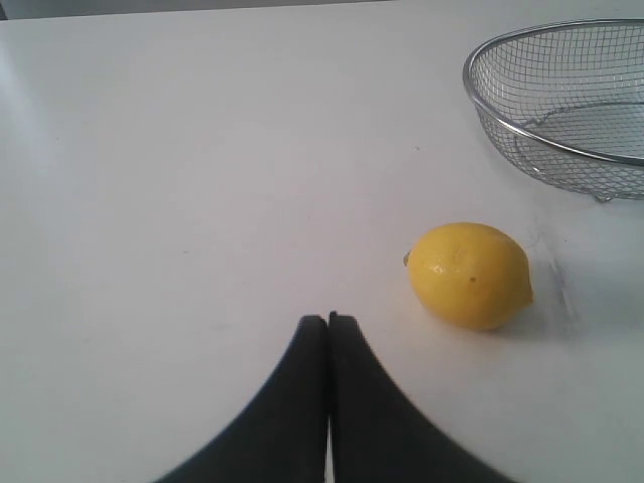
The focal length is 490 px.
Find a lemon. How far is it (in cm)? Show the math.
Pixel: (470, 275)
Edges: (414, 290), (527, 262)
Apparent size = sqrt((527 - 414)^2 + (290 - 262)^2) = 116 px
Actual size: about 5.7 cm
Depth = focal length * actual size / apparent size = 490 * 5.7 / 116 = 24.1 cm
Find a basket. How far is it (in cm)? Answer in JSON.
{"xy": [564, 91], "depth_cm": 44.1}
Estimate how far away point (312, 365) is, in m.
0.091
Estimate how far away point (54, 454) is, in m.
0.219
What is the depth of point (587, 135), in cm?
40.6
